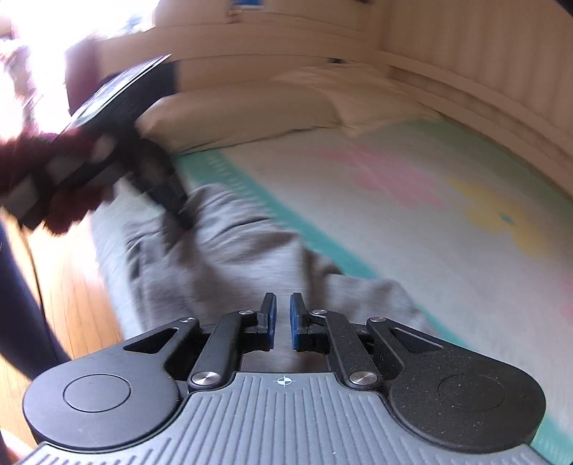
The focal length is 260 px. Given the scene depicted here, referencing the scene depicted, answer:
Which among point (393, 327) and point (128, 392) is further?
point (393, 327)

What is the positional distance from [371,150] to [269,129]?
0.851 ft

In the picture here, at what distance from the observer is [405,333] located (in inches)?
3.02

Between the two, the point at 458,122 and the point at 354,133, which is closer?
the point at 354,133

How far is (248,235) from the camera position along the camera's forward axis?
29.1 cm

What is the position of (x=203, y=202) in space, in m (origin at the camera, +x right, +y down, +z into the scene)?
(-0.104, -0.049, 0.341)

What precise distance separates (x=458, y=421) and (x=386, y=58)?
4.830 ft

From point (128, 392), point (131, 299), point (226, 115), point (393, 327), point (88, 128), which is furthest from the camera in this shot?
point (226, 115)

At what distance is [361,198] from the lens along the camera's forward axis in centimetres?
43.4

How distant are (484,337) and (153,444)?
0.342m

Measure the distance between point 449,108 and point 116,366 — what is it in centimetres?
137.6

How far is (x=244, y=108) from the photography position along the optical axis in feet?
1.953

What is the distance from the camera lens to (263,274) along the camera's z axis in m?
0.256

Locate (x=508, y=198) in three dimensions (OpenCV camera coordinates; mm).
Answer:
(649, -118, 559)

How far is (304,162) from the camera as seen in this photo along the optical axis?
0.516 metres

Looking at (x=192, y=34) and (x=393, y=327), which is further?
(x=192, y=34)

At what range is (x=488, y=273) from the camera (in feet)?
1.078

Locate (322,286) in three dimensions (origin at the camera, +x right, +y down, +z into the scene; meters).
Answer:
(0.038, 0.046, 0.253)

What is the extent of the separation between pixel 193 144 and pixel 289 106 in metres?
0.288

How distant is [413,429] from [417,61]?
1.409 m

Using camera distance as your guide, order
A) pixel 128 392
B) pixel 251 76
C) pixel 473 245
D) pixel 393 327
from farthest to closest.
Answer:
pixel 251 76
pixel 473 245
pixel 393 327
pixel 128 392

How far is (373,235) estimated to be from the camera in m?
0.357

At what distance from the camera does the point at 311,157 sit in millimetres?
538
